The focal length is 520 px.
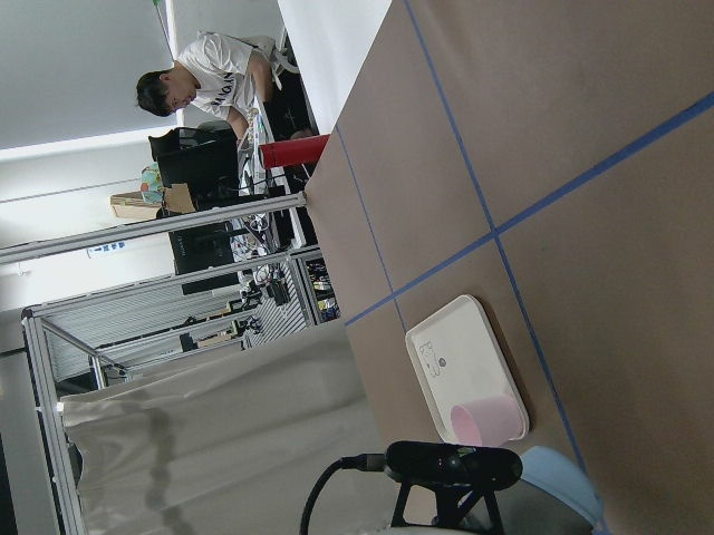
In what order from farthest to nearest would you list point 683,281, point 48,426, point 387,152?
1. point 48,426
2. point 387,152
3. point 683,281

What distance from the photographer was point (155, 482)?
1733mm

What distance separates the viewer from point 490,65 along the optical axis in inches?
24.55

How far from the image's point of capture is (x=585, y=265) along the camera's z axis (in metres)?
0.56

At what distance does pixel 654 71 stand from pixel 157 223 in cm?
121.2

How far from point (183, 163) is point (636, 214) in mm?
1945

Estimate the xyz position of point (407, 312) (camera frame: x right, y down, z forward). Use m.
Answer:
(0.098, 0.093, 1.021)

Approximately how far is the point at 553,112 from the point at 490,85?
0.11m

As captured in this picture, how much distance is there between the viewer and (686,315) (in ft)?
1.51

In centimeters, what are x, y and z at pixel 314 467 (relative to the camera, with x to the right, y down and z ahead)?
(-16.0, 72.9, 186.2)

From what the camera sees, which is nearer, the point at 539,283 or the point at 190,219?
the point at 539,283

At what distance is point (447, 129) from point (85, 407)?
1566 millimetres

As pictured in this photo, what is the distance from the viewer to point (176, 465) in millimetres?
1765

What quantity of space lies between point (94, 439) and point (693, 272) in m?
1.81

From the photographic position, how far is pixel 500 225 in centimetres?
68.0

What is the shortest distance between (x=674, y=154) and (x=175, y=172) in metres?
2.00

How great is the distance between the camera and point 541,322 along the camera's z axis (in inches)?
25.57

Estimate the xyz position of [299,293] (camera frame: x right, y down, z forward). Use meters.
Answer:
(-0.237, 0.112, 2.075)

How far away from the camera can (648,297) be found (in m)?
0.49

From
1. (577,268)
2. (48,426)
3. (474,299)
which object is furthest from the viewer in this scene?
(48,426)

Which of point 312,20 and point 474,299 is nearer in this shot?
point 474,299

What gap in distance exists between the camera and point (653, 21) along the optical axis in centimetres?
42.4
